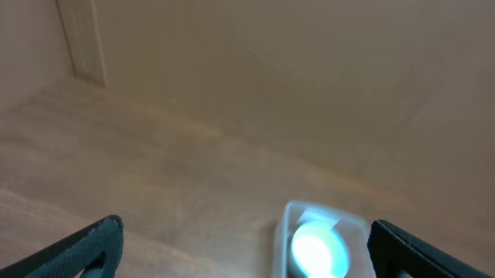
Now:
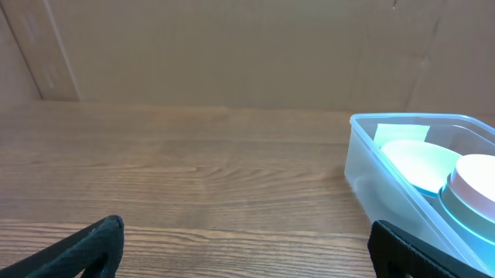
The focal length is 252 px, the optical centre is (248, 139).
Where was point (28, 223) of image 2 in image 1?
[66, 213]
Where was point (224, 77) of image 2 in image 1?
[224, 111]
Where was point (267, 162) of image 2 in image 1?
[229, 201]
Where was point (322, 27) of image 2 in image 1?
[310, 105]
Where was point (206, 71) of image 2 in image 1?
[211, 102]
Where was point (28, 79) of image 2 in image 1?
[65, 59]
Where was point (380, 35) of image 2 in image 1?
[352, 125]
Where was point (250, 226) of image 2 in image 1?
[200, 253]
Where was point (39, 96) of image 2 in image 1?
[71, 73]
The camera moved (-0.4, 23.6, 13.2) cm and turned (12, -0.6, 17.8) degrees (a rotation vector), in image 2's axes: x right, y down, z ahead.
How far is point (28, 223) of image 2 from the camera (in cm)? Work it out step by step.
Match in image 1: (66, 213)
Lens distortion: small
Corrected for the turn = (66, 213) rotated by (-12, 0.6, -17.8) degrees = (92, 334)
Disparity in y = 334 - 223 = 111 px
Pixels from centre = 334 - 139 = 195 px
Depth = (focal length * move down - pixels from centre * move ahead) / disparity = (252 * 23.6 - 195 * 13.2) / 111 = (5947.2 - 2574) / 111 = 3373.2 / 111 = 30.4 cm
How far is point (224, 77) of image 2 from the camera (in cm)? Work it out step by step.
Match in image 1: (224, 111)
Lens distortion: small
Corrected for the turn = (224, 111) rotated by (-12, 0.6, -17.8) degrees = (227, 171)
Disparity in y = 171 - 77 = 94 px
Pixels from centre = 171 - 139 = 32 px
Depth = (focal length * move down - pixels from centre * move ahead) / disparity = (252 * 23.6 - 32 * 13.2) / 94 = (5947.2 - 422.4) / 94 = 5524.8 / 94 = 58.8 cm
